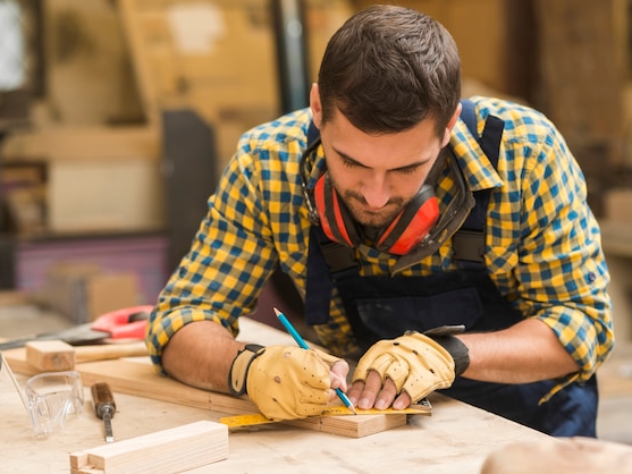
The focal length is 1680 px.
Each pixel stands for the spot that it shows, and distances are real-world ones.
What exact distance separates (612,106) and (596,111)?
122mm

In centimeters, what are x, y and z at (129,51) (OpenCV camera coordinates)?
(-135, -135, 1224)

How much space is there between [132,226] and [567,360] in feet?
24.5

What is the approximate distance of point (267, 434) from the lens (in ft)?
11.4

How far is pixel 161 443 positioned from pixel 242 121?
28.1 feet

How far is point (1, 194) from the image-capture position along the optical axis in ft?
36.0

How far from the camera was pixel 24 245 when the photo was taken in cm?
1043

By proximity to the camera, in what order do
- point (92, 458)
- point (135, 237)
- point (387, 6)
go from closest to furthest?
point (92, 458) → point (387, 6) → point (135, 237)

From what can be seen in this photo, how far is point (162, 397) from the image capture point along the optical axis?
13.1 feet

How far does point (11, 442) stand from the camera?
347 cm

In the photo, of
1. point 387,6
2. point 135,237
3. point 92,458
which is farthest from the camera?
point 135,237

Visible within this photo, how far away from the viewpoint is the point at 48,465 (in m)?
3.21

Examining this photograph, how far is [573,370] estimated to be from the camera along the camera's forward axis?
4123 millimetres

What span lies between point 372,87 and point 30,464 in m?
1.07

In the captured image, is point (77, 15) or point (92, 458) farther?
point (77, 15)

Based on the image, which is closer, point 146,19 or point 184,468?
point 184,468

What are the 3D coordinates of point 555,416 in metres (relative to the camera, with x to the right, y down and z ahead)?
(0.63, 0.47, 4.44)

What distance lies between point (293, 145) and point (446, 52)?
766 mm

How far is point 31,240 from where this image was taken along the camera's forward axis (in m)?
10.5

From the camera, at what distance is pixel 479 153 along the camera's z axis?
13.5 ft

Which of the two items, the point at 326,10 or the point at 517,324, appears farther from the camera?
the point at 326,10

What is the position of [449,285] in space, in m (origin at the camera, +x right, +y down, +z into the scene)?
(0.34, 0.12, 4.30)

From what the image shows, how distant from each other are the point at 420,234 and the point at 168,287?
0.76 metres
